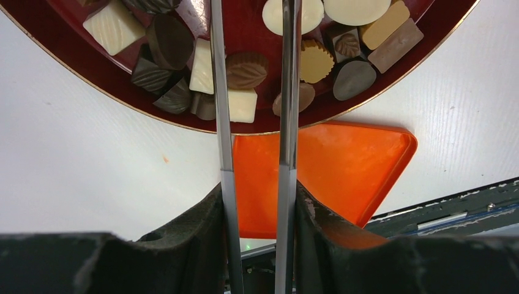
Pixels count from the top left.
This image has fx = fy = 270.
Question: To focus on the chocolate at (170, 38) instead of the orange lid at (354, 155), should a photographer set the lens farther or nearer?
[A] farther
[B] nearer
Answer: [B]

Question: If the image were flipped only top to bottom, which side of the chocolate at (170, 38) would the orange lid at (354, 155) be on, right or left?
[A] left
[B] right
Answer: [B]

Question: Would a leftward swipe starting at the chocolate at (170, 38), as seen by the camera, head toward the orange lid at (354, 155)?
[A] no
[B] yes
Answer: [A]

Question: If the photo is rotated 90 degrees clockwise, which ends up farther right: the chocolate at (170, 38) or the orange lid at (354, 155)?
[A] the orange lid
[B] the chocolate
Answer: [B]

